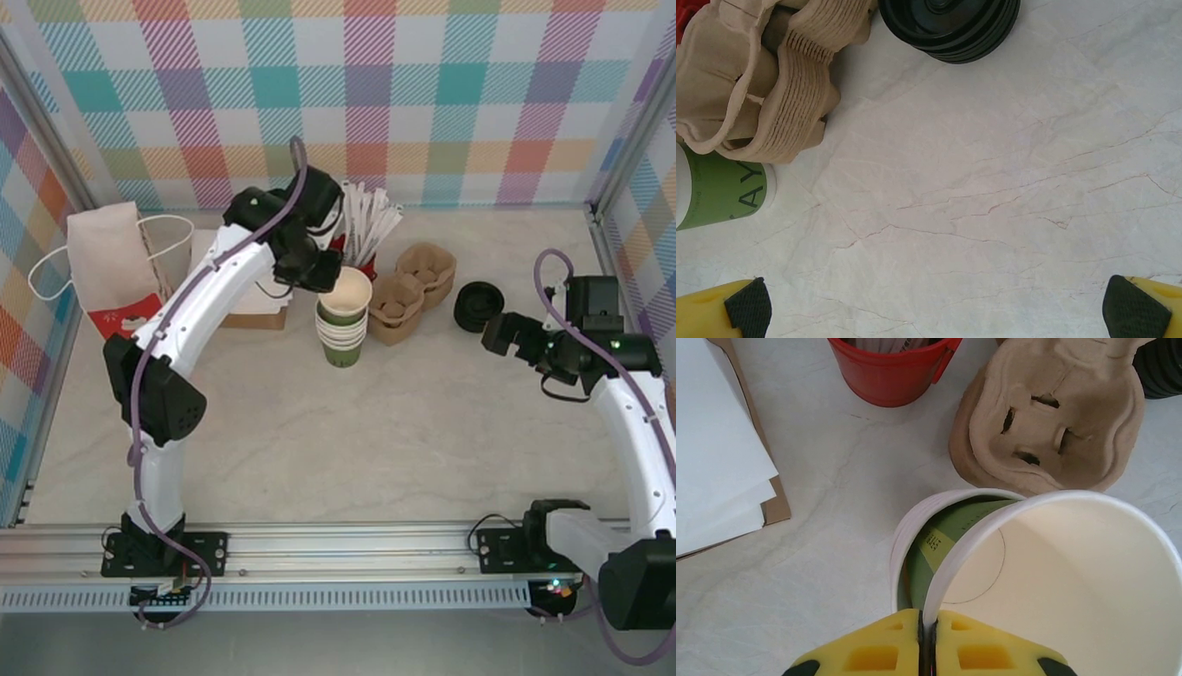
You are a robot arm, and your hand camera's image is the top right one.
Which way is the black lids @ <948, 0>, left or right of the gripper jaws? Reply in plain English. In this image, the black lids @ <948, 0> sit on the gripper's right.
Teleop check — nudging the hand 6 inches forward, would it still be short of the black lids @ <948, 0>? Yes.
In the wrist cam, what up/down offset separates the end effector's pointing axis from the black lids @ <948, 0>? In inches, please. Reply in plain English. The up/down offset of the black lids @ <948, 0> from the tool axis, in the gripper's frame, is 2.8 inches up.
